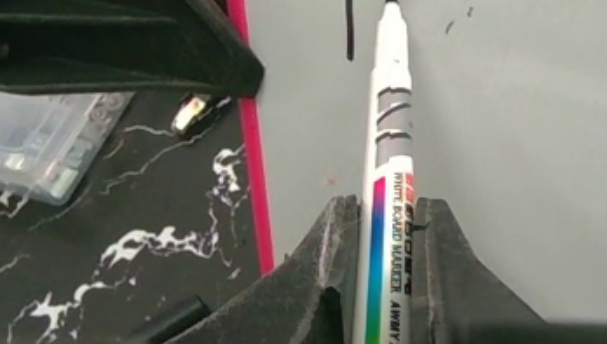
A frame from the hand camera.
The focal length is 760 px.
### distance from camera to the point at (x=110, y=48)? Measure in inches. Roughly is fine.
Roughly 9 inches

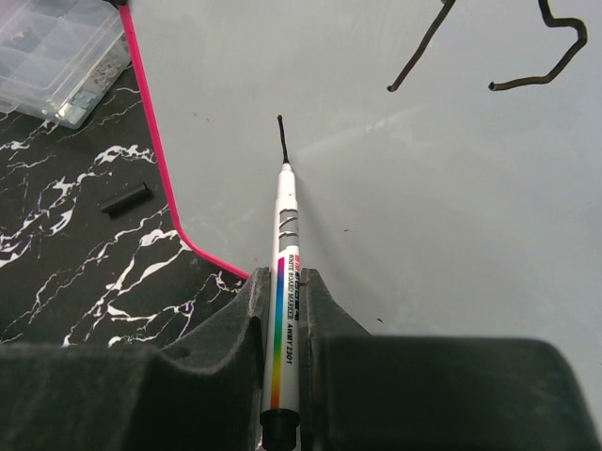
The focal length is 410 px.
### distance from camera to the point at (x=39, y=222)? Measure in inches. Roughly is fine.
Roughly 14 inches

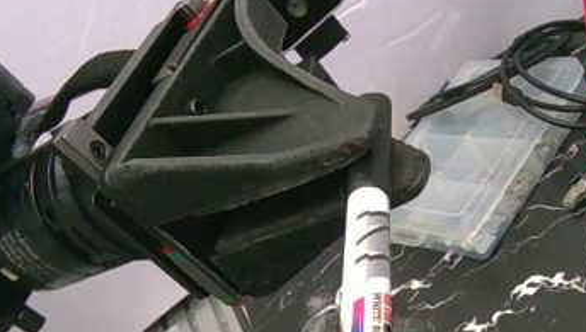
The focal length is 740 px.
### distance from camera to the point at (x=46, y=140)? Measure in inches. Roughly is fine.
Roughly 12 inches

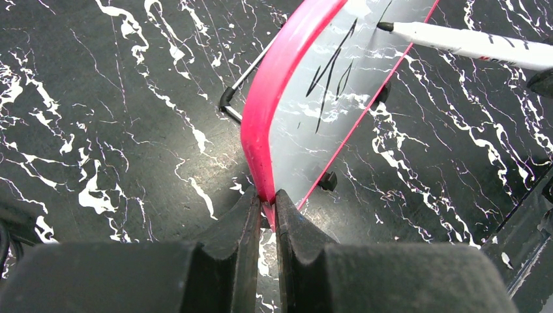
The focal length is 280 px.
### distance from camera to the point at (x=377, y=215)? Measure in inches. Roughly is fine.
Roughly 14 inches

